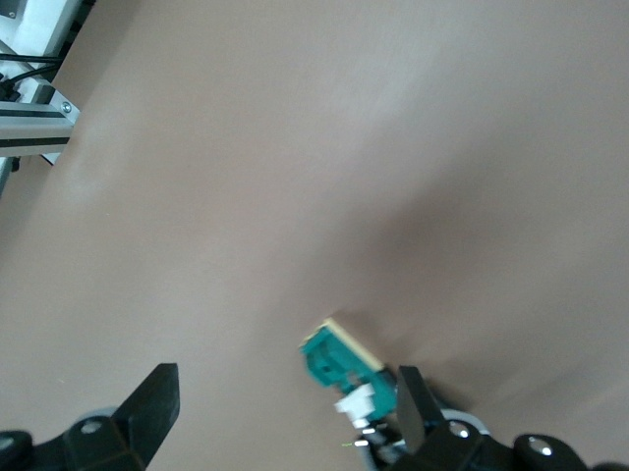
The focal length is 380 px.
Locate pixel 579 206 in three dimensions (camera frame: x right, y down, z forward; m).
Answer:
(0.243, -0.028, 0.350)

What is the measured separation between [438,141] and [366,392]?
26.3 centimetres

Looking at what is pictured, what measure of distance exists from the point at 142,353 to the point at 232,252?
0.20 m

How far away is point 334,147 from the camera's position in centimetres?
38.1

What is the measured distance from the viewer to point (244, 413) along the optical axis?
0.49 m

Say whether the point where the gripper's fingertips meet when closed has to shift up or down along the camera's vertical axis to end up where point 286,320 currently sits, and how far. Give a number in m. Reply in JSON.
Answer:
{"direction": "down", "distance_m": 0.038}

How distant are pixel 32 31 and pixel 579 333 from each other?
63.4cm

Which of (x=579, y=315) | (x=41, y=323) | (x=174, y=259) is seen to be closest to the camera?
(x=579, y=315)

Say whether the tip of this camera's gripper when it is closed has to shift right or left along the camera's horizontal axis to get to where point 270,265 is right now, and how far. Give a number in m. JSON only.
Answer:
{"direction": "left", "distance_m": 0.041}

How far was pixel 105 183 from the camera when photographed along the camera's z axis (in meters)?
0.44

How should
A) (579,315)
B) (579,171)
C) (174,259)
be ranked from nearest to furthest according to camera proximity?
(579,171) < (579,315) < (174,259)

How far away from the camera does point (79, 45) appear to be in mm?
403

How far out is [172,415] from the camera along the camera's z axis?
0.14 meters

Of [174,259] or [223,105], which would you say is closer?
[223,105]

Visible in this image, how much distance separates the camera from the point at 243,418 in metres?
0.50

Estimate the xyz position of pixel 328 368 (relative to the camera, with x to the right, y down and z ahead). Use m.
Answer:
(0.013, 0.140, 0.404)

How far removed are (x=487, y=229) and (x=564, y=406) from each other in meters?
0.22

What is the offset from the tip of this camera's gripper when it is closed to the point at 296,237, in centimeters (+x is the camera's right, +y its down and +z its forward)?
(-1.2, -5.9, 25.0)

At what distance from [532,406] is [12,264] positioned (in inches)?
26.23

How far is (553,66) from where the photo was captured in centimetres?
32.5

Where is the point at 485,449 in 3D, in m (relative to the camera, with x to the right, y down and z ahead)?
(0.045, 0.057, 0.101)

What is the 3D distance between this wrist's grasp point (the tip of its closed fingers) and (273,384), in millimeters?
336

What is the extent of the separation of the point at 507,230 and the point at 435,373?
0.583 feet

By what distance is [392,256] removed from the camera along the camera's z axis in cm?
39.9

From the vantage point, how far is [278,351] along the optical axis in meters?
0.46

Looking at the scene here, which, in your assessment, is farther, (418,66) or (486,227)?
(486,227)

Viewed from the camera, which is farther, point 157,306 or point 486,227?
point 157,306
